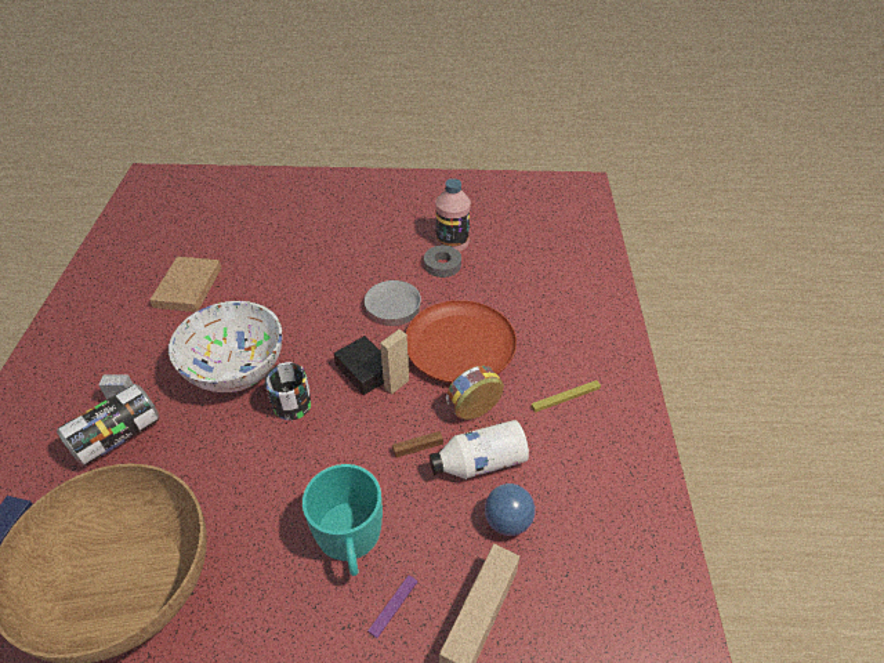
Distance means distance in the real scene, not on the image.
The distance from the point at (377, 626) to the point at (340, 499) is 0.18 metres.
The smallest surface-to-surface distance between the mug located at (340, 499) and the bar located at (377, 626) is 0.05 metres.
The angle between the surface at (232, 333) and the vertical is 38 deg.
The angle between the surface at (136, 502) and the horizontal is 50 deg.
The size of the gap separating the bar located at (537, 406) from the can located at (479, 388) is 0.05 metres.
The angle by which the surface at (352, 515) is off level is 0 deg.
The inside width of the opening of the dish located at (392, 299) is 0.10 metres.
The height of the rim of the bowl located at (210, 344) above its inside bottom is 0.07 metres.
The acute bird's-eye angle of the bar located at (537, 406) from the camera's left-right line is 23 deg.
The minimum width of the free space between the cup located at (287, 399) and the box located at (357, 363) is 0.07 metres.
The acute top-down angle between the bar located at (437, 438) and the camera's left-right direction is 19 deg.
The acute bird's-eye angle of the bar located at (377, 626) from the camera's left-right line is 56 deg.
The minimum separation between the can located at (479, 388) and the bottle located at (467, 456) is 0.04 metres.
